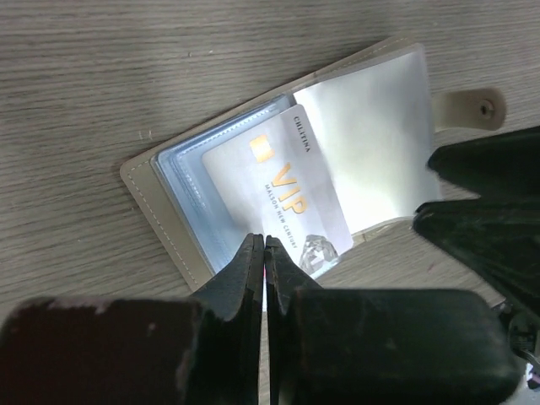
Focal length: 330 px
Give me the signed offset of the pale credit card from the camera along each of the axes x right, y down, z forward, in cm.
(-0.1, -1.5, 15.8)

